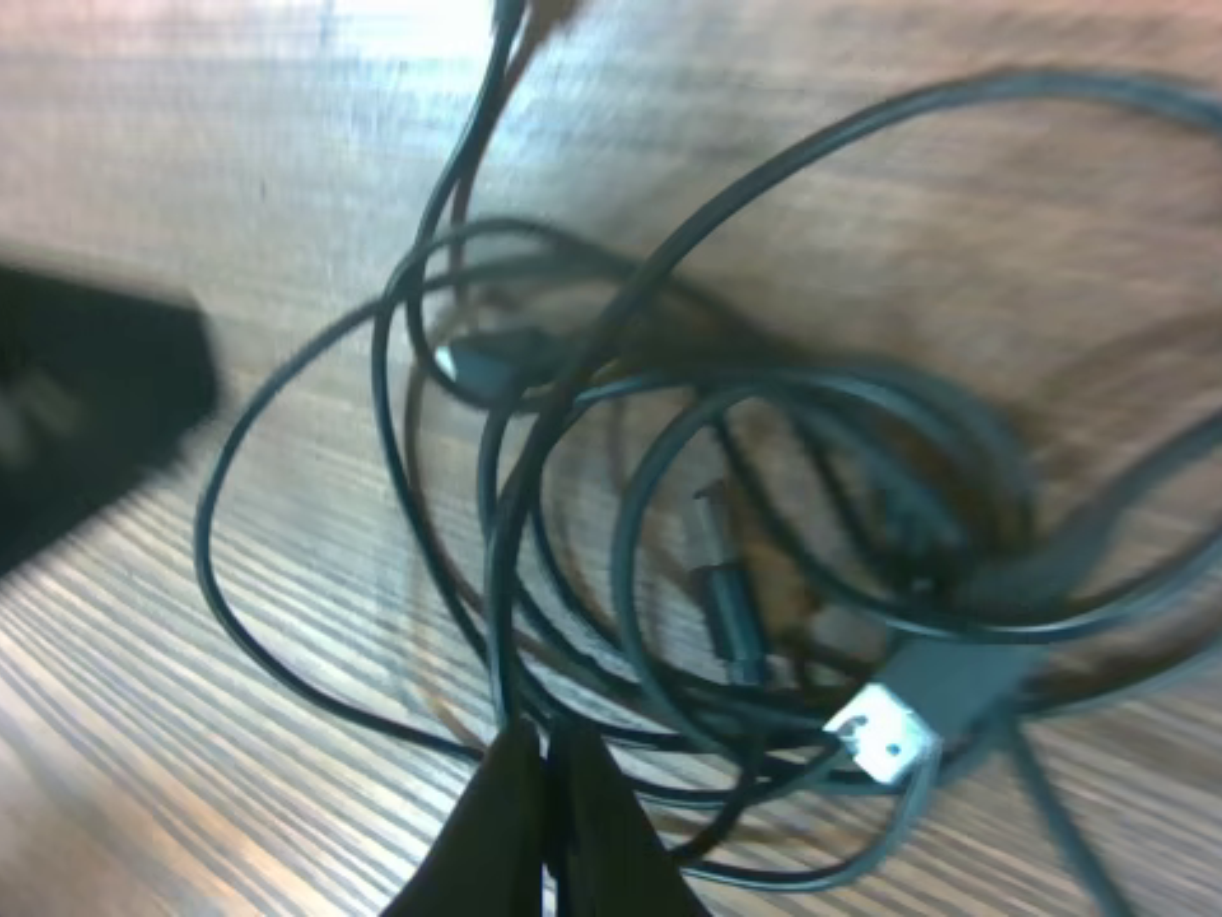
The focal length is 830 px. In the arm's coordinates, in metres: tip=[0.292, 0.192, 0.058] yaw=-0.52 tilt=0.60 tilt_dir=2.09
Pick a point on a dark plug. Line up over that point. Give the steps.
Dark plug: pixel (721, 576)
Going straight down, the gripper lands at: (728, 613)
Error right in the image ≈ -0.002 m
Error up in the image ≈ 0.006 m
Image right, in the arm's axes = (cos(yaw), sin(yaw)) = (cos(-0.52), sin(-0.52)) = (0.868, -0.497)
Image up, in the arm's axes = (-sin(yaw), cos(yaw)) = (0.497, 0.868)
Move = error right × image right + error up × image up = -0.002 × (0.868, -0.497) + 0.006 × (0.497, 0.868) = (0.001, 0.006) m
New position = tip + move = (0.292, 0.192) + (0.001, 0.006) = (0.293, 0.198) m
Distance to move = √(0.001² + 0.006²) = 0.006 m
Already lined up (within 0.02 m)? 0.006 < 0.02, so yes
